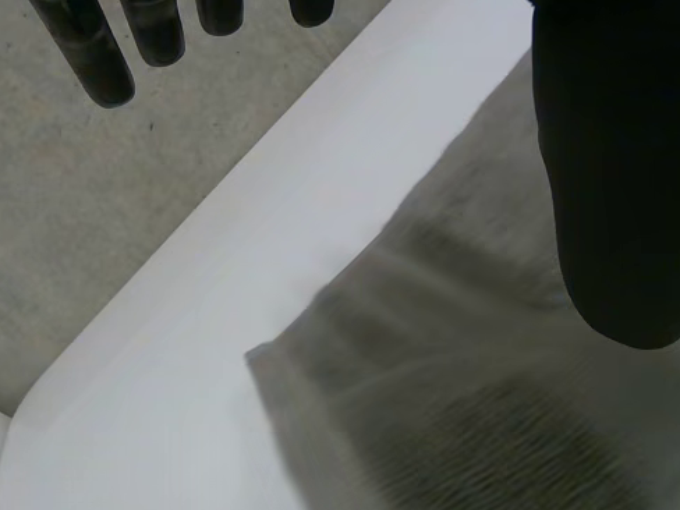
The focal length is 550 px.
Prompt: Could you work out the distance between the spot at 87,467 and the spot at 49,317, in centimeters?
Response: 28 centimeters

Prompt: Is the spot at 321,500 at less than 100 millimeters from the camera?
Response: no

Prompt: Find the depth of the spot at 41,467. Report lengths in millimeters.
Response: 454 millimeters

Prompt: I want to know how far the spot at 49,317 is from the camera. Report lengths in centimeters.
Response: 62 centimeters

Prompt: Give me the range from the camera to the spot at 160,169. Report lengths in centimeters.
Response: 62 centimeters

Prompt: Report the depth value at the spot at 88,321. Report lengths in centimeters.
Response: 64 centimeters

